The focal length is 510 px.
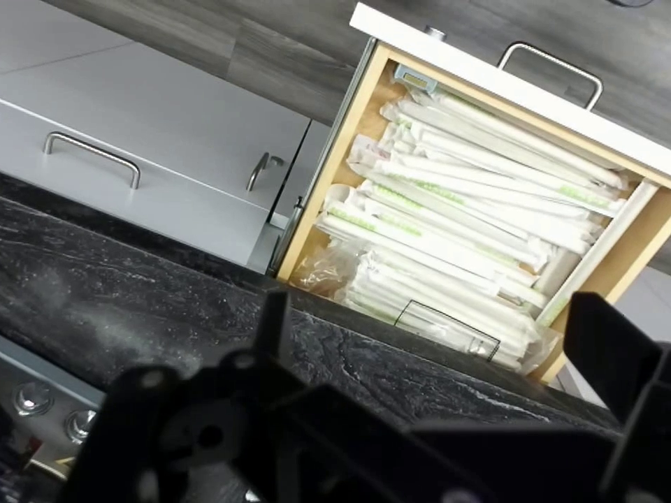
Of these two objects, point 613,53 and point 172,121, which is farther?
point 613,53

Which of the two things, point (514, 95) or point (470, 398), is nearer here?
point (514, 95)

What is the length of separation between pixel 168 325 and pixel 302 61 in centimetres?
91.8

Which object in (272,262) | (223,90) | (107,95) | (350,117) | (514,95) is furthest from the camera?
(223,90)

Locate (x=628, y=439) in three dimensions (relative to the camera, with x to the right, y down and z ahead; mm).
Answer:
(47, 30, 83)

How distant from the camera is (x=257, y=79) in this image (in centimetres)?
128.0

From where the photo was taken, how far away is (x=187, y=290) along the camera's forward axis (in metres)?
0.501

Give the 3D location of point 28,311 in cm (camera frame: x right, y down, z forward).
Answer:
(-31.5, 6.1, 52.3)

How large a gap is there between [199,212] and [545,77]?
409 mm

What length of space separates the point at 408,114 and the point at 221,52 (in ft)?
2.880

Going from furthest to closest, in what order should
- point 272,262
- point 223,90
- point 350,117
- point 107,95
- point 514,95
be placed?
point 223,90 → point 107,95 → point 272,262 → point 350,117 → point 514,95

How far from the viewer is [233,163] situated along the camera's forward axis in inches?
31.43

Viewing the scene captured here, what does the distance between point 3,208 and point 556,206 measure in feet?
1.825

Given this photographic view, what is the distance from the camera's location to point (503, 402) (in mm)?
554

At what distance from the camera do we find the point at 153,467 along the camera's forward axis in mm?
85

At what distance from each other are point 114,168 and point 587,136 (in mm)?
524

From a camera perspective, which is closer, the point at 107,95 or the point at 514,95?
the point at 514,95

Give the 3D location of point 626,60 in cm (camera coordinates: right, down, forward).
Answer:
(67.1, -44.2, 119.4)

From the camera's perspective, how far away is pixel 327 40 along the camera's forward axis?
1.233m

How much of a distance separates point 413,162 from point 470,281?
0.166 m

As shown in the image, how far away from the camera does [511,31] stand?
3.840 feet

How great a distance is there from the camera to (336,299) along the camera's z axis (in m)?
0.587

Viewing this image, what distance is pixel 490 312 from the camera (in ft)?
2.033
